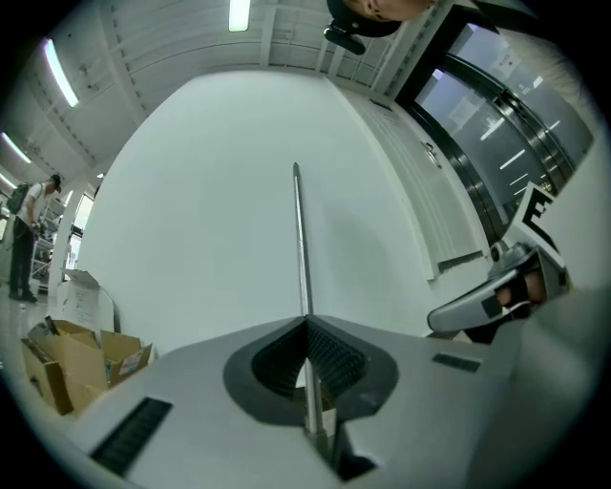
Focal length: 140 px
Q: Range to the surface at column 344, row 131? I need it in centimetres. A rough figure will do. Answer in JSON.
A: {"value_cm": 63}
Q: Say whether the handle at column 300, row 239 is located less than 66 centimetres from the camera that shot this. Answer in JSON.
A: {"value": true}
